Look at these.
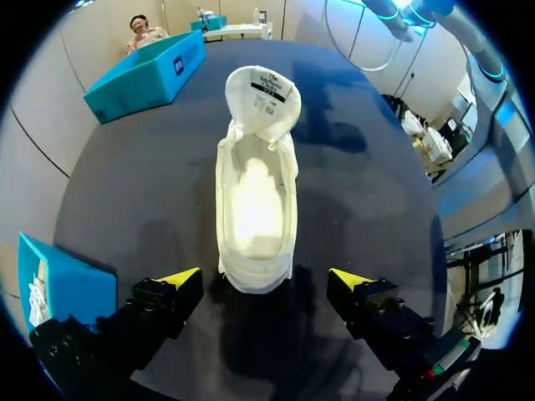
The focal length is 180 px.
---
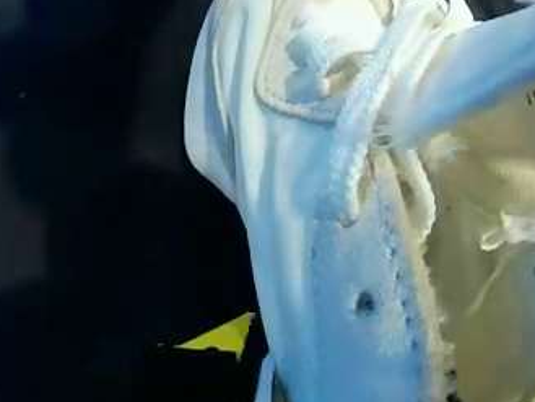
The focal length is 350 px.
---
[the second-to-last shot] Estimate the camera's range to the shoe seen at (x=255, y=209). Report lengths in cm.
Around 23.5 centimeters.
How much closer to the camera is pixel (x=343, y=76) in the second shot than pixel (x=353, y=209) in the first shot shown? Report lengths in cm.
18.3 centimeters.
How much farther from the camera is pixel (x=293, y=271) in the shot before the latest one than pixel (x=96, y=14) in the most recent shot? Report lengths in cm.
7.7 centimeters.
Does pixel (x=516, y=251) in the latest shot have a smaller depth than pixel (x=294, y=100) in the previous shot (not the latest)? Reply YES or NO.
YES.
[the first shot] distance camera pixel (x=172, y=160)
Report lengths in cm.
Around 27.9 centimeters.
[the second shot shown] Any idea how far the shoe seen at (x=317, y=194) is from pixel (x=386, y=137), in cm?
Around 1.7 centimeters.
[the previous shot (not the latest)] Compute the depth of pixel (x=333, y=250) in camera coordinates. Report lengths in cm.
Around 22.9 centimeters.
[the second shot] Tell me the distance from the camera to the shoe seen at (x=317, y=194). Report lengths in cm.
Around 6.5 centimeters.
